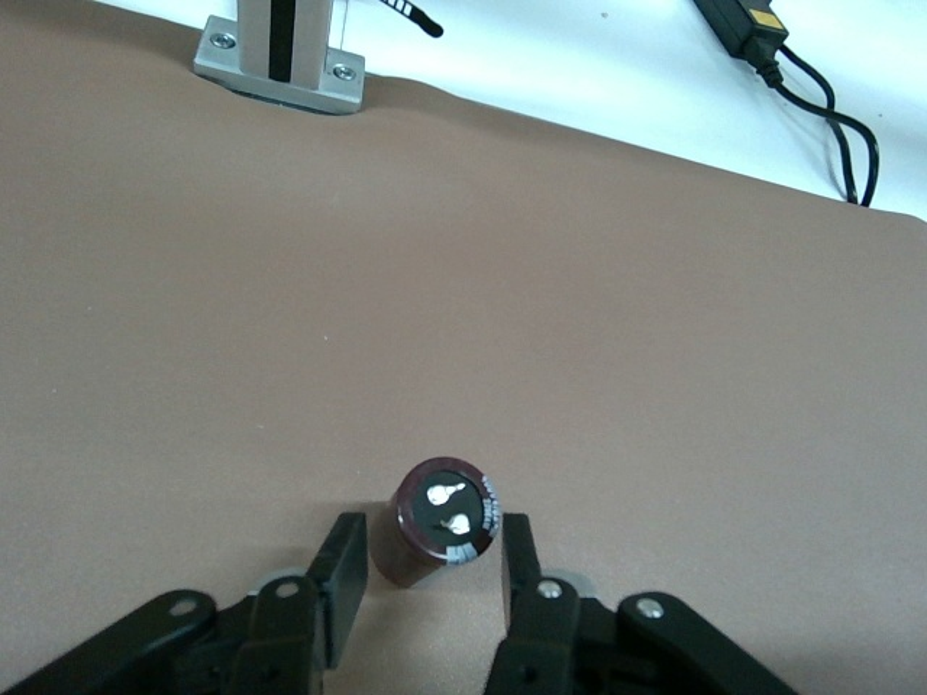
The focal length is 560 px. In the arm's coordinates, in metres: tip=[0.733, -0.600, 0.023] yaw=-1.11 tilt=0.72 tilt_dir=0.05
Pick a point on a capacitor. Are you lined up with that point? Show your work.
Capacitor: pixel (442, 521)
Spot straight below the gripper: (432, 565)
Offset right in the picture ≈ -0.003 m
Offset up in the picture ≈ 0.007 m
Picture right, in the arm's axes = (cos(yaw), sin(yaw)) = (cos(-1.11), sin(-1.11)) = (0.445, -0.896)
Picture up, in the arm's axes = (-sin(yaw), cos(yaw)) = (0.896, 0.445)
Move = offset right × picture right + offset up × picture up = -0.003 × (0.445, -0.896) + 0.007 × (0.896, 0.445) = (0.005, 0.006) m
New position = tip + move = (0.733, -0.600) + (0.005, 0.006) = (0.738, -0.594) m
Length of the move = √(0.005² + 0.006²) = 0.008 m
Lined up (within 0.02 m)? 0.008 < 0.02, so yes
